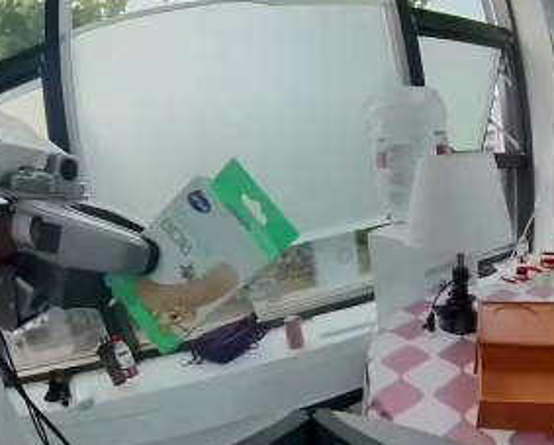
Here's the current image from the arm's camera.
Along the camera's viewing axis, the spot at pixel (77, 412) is 1.01m out.
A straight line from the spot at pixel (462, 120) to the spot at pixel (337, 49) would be 0.89m long.
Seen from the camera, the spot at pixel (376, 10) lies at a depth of 1.44m.
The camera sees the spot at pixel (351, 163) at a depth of 1.47m.
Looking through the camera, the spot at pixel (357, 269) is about 1.54m away.
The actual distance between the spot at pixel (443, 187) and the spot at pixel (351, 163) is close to 1.02m.
